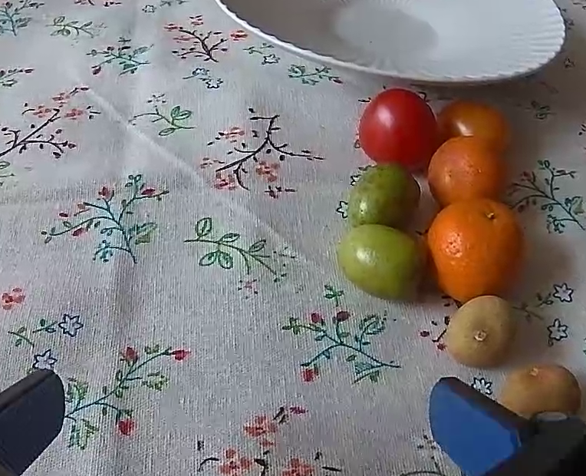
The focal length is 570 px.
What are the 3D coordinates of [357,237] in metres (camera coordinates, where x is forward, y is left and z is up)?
(0.210, -0.024, 0.000)

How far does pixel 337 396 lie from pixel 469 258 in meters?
0.067

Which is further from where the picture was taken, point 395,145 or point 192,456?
point 395,145

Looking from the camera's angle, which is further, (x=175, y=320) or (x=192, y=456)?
(x=175, y=320)

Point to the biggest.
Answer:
[474,249]

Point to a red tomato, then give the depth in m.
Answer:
(397,126), 0.240 m

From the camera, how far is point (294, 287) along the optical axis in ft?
0.711

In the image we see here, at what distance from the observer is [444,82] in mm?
236

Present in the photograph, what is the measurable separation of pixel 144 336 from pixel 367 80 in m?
0.185

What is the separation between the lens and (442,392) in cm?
13.1

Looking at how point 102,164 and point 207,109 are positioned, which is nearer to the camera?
point 102,164

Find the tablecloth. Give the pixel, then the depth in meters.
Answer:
(110, 182), 0.246 meters

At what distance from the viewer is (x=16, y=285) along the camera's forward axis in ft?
0.691

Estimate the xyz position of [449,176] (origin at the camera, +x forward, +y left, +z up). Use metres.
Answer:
(0.229, -0.065, 0.025)

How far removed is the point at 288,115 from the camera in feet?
0.910

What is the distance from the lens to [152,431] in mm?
176

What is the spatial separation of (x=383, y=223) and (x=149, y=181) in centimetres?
10.3

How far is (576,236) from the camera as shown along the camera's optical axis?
0.234 meters

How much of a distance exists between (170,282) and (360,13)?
0.220 metres

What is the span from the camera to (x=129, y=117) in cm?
27.8
